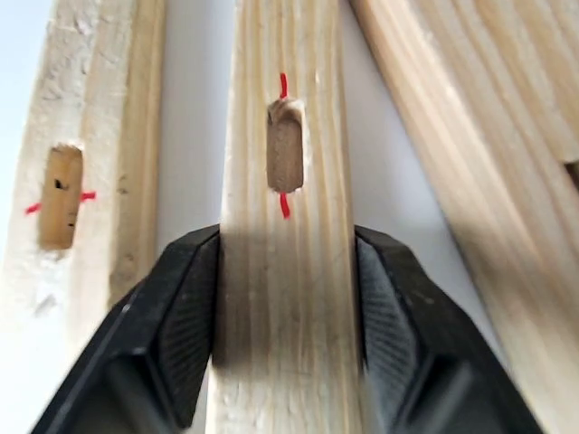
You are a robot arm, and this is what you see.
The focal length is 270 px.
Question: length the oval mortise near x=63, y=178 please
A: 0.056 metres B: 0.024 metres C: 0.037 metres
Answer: C

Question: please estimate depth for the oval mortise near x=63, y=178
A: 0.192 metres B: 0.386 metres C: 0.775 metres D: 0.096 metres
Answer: D

